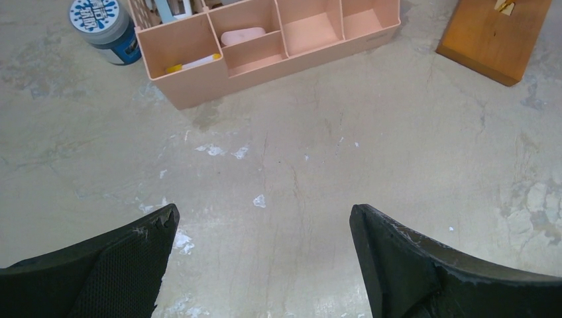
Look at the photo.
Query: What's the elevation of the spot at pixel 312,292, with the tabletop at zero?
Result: It's 0.0 inches up.
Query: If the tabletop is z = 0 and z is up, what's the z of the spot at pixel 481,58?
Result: Its height is 0.8 inches.
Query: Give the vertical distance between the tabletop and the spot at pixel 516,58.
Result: Its height is 0.8 inches.
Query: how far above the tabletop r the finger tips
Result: I'd estimate 8.9 inches.
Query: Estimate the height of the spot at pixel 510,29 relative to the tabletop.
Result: Its height is 0.8 inches.
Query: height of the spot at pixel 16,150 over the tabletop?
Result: It's 0.0 inches up.
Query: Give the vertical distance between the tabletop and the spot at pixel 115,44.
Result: It's 1.8 inches up.
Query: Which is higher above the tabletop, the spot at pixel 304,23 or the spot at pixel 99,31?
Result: It's the spot at pixel 99,31.
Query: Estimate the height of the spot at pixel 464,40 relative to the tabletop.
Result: It's 0.8 inches up.
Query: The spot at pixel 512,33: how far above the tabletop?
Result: It's 0.8 inches up.
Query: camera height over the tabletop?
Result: The camera is at 14.8 inches.
